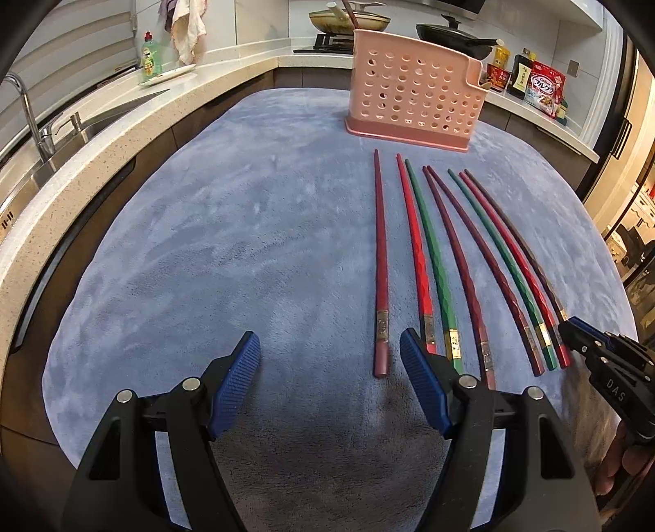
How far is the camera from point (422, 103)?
0.25 meters

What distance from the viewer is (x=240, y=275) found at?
0.16 metres

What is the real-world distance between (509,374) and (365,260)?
0.438 ft

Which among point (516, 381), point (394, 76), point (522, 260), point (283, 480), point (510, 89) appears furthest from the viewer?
point (510, 89)

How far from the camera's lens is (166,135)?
0.31 m

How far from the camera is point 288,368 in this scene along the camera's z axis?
12.9 cm

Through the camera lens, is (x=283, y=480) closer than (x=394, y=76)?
Yes

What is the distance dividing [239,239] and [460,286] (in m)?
0.17

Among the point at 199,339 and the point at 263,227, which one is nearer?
the point at 199,339

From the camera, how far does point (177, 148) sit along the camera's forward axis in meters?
0.35

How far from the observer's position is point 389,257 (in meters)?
0.18

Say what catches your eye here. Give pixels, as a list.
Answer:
- hanging cream towel (188, 29)
- steel sink (37, 172)
- curved chrome tap (24, 107)
- light-coloured pan (346, 23)
- green dish soap bottle (151, 57)
- pale speckled counter (102, 135)

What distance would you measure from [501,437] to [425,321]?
0.321ft

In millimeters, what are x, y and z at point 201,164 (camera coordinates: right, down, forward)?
(-145, -116, 246)

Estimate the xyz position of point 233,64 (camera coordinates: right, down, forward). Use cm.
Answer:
(-26.2, -55.9, 49.7)

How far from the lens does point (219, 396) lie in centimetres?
6.9

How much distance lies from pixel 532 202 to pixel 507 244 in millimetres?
134

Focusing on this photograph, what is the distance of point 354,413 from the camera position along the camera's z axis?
0.12 meters
